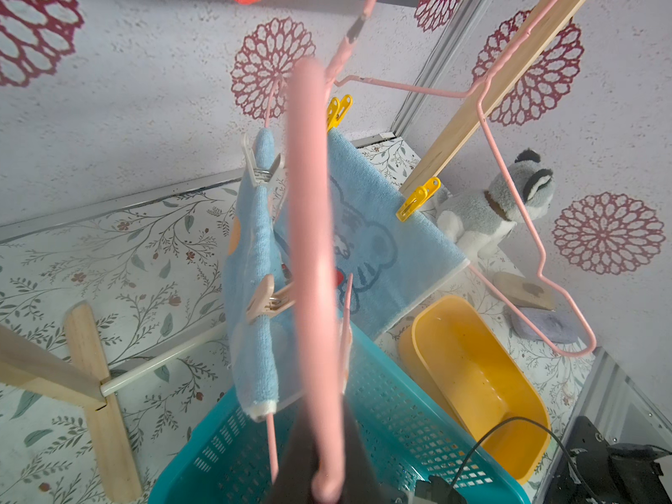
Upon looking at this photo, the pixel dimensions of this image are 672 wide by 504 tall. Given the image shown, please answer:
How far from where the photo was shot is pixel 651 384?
0.634m

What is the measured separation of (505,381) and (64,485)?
2.025 ft

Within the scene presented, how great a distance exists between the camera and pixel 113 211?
1.468 ft

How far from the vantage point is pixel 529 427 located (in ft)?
1.509

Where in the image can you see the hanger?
[309, 219]

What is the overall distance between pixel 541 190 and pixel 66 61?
71.4 cm

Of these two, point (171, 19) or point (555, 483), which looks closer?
point (171, 19)

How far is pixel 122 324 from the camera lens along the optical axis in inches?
14.60

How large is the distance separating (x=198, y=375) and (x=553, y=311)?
719mm

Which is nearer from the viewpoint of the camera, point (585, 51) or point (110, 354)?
point (110, 354)

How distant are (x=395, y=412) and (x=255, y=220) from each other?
30.4cm

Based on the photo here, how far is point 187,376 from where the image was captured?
367mm

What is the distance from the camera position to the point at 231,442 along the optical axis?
33.5 cm

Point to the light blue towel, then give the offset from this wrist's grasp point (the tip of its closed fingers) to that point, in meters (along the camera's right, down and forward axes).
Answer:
[248, 245], offset (-0.074, -0.055, 0.145)

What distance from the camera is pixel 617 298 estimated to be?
2.056 ft

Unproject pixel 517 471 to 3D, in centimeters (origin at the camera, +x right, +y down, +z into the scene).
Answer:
(25.1, 28.4, 39.6)

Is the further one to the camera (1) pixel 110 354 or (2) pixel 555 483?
(2) pixel 555 483

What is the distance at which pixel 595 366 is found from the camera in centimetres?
62.3

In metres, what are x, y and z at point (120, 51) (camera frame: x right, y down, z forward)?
(-0.255, -0.224, 0.326)
